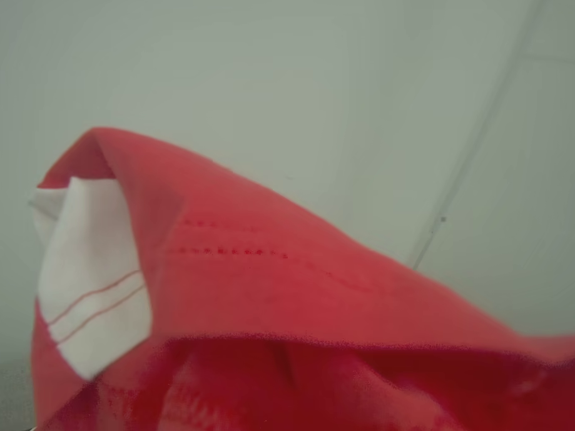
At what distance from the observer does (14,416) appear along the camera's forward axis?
0.22 m

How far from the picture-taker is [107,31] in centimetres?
32.5

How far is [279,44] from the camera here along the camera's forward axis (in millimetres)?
421

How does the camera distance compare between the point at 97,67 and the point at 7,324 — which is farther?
the point at 7,324

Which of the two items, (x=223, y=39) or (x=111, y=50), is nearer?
(x=111, y=50)

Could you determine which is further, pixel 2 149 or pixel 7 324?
pixel 7 324

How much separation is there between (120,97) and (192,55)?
98 millimetres

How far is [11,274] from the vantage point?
14.76 inches

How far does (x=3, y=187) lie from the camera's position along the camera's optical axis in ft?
1.10

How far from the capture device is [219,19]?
1.218 feet

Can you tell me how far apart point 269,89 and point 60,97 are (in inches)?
10.36

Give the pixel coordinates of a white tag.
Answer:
(91, 271)

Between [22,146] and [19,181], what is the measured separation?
4.2cm

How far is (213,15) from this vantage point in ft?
1.20

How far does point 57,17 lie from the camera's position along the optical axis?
0.30 metres

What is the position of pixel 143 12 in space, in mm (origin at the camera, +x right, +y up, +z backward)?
(-154, 217, -332)

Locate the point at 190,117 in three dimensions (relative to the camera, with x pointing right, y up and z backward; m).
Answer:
(-0.132, 0.133, -0.421)

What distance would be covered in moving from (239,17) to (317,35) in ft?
0.40
